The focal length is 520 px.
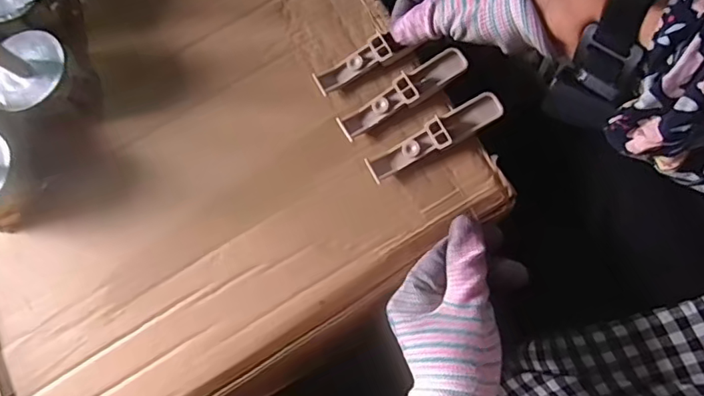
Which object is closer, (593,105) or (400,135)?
(593,105)

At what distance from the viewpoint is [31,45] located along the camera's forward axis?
38.5 centimetres

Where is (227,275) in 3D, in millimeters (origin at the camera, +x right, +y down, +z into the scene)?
(-83, 51, 364)

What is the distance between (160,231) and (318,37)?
183 millimetres

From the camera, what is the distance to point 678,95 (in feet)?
0.871

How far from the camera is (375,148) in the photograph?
0.368m

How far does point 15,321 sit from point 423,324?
0.924ft

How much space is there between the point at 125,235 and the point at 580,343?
33.8 cm

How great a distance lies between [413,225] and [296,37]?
172 millimetres

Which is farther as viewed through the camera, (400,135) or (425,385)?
(400,135)

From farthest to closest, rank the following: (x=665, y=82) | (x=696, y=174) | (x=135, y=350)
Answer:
(x=135, y=350) > (x=696, y=174) > (x=665, y=82)

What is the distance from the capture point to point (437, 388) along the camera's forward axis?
0.316 meters

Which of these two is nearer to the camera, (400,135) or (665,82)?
(665,82)

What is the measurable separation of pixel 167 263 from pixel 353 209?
0.133 meters

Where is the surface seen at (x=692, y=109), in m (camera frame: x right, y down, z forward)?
(0.178, -0.046, 0.261)

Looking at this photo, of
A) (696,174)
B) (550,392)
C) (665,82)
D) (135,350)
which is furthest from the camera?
(550,392)

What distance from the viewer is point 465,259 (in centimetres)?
32.9

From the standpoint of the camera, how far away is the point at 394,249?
348 millimetres

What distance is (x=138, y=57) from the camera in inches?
16.41

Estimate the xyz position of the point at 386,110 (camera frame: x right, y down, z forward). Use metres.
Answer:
(0.025, -0.061, 0.362)

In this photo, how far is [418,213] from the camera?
35.2 centimetres

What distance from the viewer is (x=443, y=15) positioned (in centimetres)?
32.6

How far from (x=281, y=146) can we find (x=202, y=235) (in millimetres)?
82
